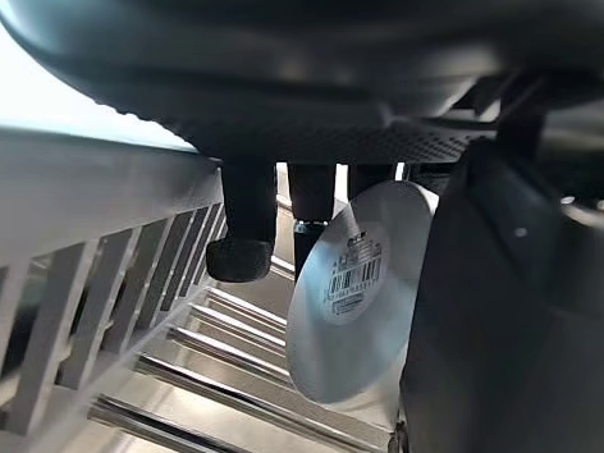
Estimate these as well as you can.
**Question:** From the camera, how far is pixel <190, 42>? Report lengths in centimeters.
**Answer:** It's roughly 4.9 centimeters from the lens.

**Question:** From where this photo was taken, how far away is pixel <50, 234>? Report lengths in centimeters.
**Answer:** Roughly 7.1 centimeters from the viewpoint.

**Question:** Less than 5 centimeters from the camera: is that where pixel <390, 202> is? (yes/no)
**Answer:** no

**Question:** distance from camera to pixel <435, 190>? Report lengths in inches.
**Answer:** 4.9 inches from the camera.

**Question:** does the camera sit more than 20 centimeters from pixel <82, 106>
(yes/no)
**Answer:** no

